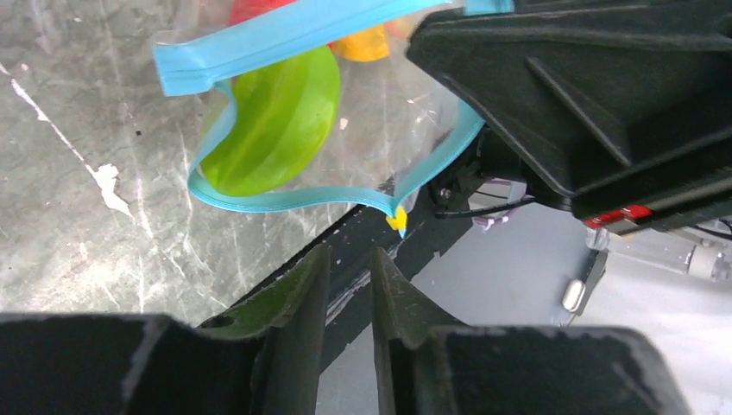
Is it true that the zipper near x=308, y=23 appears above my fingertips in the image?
yes

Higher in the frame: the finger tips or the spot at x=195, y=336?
the finger tips

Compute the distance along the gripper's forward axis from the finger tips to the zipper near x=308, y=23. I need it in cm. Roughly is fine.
4

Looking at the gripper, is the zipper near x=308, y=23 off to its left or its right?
left

